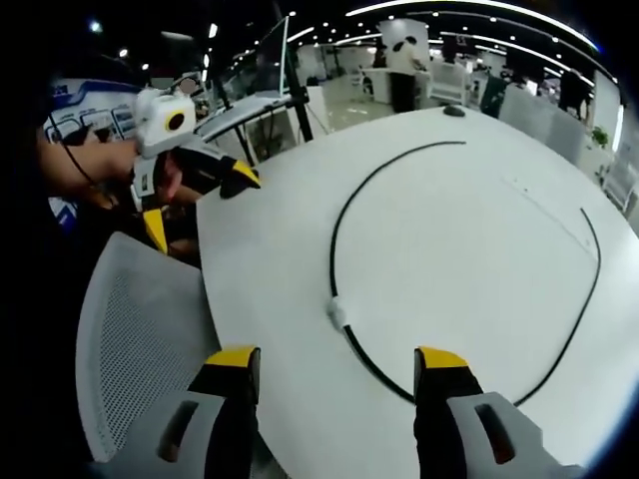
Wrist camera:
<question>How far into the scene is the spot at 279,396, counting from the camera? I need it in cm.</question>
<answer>It's about 17.0 centimeters away.</answer>
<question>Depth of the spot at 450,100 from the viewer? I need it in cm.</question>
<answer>Somewhere near 183.5 centimeters.</answer>
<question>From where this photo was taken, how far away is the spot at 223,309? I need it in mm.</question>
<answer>247 millimeters, roughly.</answer>
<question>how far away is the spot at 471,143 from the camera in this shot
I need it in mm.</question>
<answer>About 438 millimeters.</answer>
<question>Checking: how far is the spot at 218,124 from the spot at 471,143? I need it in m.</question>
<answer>My estimate is 0.702 meters.</answer>
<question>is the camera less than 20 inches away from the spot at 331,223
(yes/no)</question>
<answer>yes</answer>
